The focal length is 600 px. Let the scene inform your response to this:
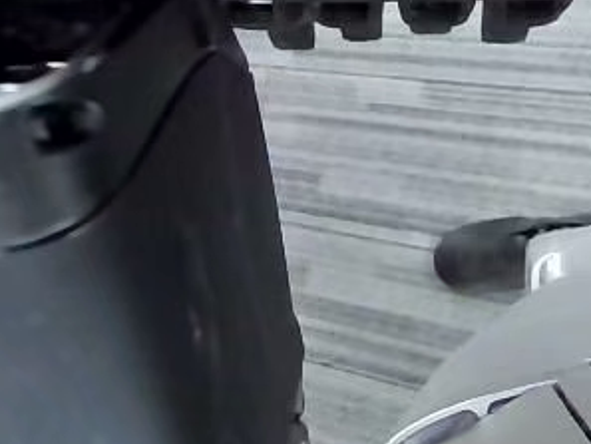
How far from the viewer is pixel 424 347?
0.638 m

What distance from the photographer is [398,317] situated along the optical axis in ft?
2.134

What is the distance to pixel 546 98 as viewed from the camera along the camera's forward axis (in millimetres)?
569

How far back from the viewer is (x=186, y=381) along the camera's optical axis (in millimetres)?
45

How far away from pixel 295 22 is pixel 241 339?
0.063 meters

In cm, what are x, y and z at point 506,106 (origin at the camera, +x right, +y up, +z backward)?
(21.4, 11.6, -58.9)

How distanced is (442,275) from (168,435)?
1.955 feet

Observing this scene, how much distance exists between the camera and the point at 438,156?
62.5cm

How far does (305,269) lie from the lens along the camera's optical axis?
703 millimetres

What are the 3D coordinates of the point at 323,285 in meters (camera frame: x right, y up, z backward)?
(0.032, -0.071, -0.691)

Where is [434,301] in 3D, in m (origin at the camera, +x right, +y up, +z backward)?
(0.146, -0.083, -0.632)

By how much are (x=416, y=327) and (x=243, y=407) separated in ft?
2.009

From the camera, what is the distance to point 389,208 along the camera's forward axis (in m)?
0.654

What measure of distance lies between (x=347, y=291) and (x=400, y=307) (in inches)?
2.51

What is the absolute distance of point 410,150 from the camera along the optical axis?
641 mm

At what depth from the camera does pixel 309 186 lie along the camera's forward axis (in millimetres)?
700
